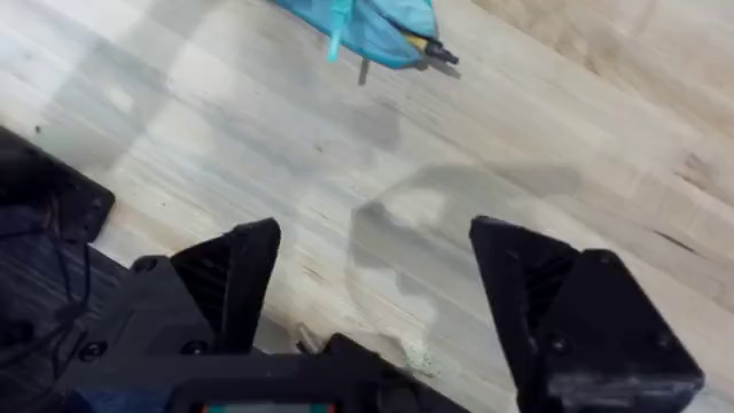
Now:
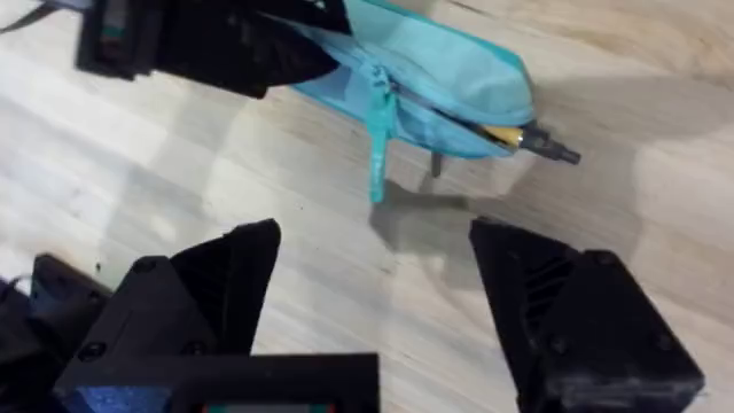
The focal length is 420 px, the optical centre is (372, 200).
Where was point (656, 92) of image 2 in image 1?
[509, 42]
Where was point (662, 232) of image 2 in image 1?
[504, 132]
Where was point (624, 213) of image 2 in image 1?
[484, 118]
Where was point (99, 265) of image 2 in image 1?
[38, 127]
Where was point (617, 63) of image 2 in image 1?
[489, 20]
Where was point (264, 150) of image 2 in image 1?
[232, 43]
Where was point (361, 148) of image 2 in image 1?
[314, 52]
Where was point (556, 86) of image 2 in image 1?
[453, 28]
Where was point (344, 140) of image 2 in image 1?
[301, 44]
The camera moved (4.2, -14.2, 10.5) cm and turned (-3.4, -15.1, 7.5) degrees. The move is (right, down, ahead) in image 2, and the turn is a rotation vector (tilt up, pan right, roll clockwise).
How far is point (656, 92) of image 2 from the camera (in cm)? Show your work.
Same point in image 1: (509, 42)
Lens distortion: small
Corrected for the turn = (509, 42) rotated by (3.4, 15.1, -7.5) degrees = (624, -37)
Shift in y = -37 - 92 = -129 px
Pixels from centre = -37 - 200 = -237 px
Depth = (focal length * move down - pixels from centre * move ahead) / shift = (420 * (-14.2) - (-237) * 10.5) / (-129) = (-5964 - (-2488.5)) / (-129) = -3475.5 / (-129) = 26.9 cm
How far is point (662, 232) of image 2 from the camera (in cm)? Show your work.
Same point in image 1: (504, 132)
Lens distortion: small
Corrected for the turn = (504, 132) rotated by (3.4, 15.1, -7.5) degrees = (629, 68)
Shift in y = 68 - 232 = -164 px
Pixels from centre = 68 - 200 = -132 px
Depth = (focal length * move down - pixels from centre * move ahead) / shift = (420 * (-14.2) - (-132) * 10.5) / (-164) = (-5964 - (-1386)) / (-164) = -4578 / (-164) = 27.9 cm
